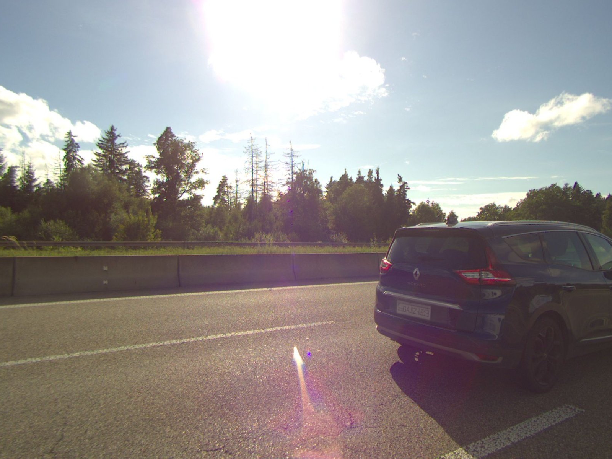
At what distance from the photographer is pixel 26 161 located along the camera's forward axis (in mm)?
62487

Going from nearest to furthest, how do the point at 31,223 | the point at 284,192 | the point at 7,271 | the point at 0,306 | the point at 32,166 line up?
the point at 0,306 < the point at 7,271 < the point at 31,223 < the point at 32,166 < the point at 284,192

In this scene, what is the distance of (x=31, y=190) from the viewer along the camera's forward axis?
6179 centimetres

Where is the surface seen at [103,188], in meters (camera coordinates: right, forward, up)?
(-33.65, 61.31, 6.55)

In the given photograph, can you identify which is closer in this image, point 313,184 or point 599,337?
point 599,337

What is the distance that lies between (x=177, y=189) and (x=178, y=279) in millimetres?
62566

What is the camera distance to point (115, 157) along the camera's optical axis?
77707 millimetres

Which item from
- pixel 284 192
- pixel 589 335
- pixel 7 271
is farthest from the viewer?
pixel 284 192

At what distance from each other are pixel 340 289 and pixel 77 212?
64.7 m

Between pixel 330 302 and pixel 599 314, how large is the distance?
378 cm

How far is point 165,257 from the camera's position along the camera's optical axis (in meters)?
9.67

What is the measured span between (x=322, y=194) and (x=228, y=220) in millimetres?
22578

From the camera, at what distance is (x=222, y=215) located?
3045 inches

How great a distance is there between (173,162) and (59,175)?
24366 millimetres

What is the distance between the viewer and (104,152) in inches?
3058

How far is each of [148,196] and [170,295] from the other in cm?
6635

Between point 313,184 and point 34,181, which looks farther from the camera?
point 313,184

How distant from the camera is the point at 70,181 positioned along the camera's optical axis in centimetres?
5993

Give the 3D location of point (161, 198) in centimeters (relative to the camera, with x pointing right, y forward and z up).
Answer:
(-2566, 6590, 524)

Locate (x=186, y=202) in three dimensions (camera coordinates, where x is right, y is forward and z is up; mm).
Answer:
(-21018, 65388, 4522)

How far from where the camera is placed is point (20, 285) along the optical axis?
7.86 metres

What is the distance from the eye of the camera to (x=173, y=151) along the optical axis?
67492mm

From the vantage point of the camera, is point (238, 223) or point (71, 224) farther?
point (238, 223)
